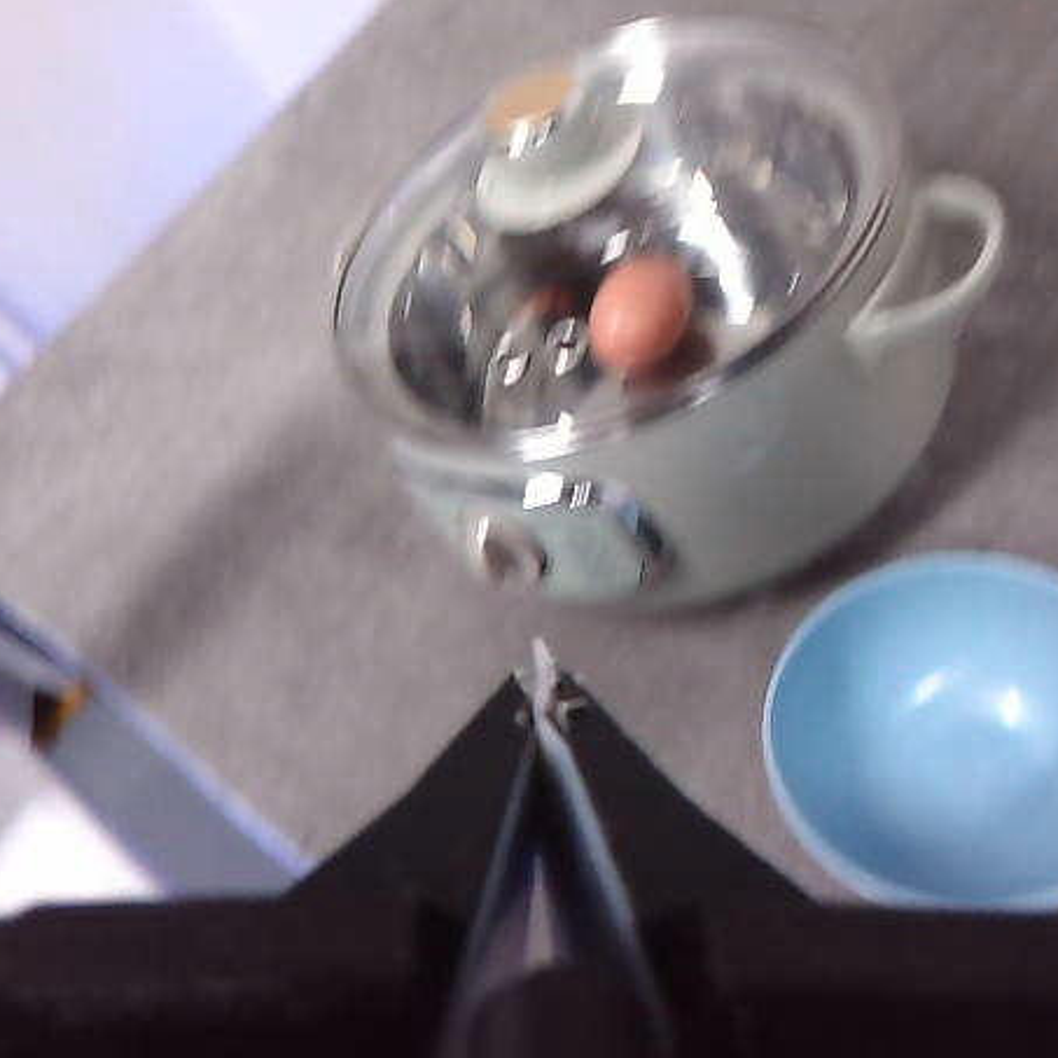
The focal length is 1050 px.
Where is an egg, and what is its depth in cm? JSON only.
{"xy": [643, 309], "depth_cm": 45.4}
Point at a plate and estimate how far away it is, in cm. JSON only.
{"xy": [970, 732], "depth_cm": 37.1}
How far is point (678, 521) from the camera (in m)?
0.385
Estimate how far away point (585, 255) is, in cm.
52.1
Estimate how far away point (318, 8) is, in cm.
122.8
